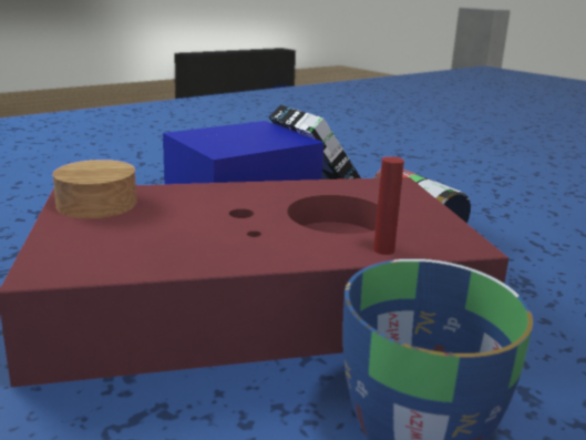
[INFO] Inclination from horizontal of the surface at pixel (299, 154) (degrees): 90
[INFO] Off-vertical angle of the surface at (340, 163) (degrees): 1
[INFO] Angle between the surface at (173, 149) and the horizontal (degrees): 90
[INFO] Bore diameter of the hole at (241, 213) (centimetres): 1.2
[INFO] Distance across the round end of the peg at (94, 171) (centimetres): 3.7
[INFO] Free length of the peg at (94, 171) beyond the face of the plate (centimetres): 1.7
